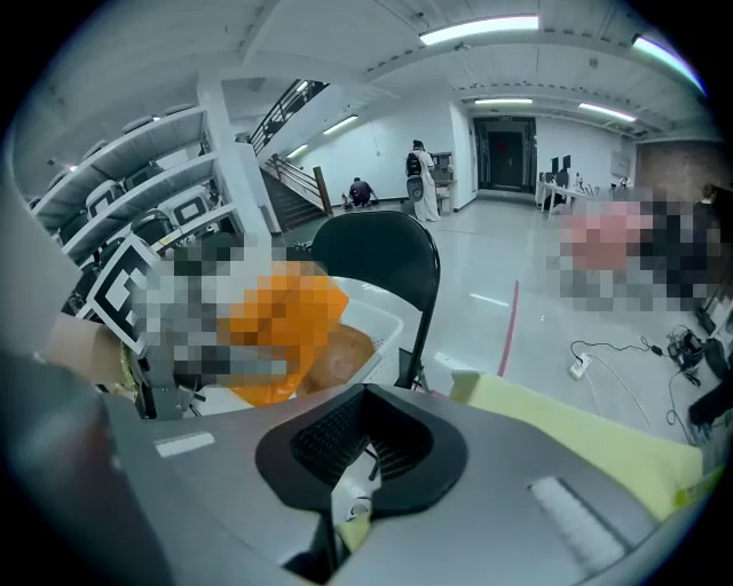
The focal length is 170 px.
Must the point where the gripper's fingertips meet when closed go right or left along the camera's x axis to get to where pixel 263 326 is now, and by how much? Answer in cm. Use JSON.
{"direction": "left", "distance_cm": 8.7}

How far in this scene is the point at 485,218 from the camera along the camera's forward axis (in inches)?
107.95

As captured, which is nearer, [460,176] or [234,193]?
[234,193]

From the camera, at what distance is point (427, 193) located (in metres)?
2.725

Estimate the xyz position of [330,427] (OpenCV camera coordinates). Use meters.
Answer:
(-0.018, 0.063, 0.073)

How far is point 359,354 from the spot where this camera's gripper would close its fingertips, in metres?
0.381

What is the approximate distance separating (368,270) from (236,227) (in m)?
1.850

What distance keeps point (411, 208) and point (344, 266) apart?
3715mm

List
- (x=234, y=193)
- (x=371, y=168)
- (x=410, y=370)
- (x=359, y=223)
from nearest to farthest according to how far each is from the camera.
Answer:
1. (x=410, y=370)
2. (x=359, y=223)
3. (x=234, y=193)
4. (x=371, y=168)

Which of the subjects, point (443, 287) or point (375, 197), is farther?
point (375, 197)

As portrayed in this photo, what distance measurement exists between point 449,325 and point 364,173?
4681 mm

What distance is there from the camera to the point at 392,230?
0.372 metres

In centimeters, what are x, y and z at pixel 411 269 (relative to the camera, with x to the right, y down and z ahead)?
(9.3, -6.2, 35.4)

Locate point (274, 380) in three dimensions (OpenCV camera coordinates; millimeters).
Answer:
(-91, 80, 149)

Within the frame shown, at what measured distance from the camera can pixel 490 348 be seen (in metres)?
0.853

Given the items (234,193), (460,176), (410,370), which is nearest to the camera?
(410,370)

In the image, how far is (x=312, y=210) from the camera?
13.644ft

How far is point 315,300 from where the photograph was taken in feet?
0.565

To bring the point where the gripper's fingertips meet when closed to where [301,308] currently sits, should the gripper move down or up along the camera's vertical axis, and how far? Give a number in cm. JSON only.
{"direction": "up", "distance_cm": 4.4}

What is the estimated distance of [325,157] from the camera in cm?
436.8

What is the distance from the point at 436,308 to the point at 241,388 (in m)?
1.254

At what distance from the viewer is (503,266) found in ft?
4.784

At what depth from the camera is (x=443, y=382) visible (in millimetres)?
782

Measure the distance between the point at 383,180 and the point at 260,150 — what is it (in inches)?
175.73

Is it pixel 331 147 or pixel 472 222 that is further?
pixel 331 147

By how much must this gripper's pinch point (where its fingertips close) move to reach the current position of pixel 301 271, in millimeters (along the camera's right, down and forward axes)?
(-57, -79, 55)

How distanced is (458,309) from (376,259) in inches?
38.96
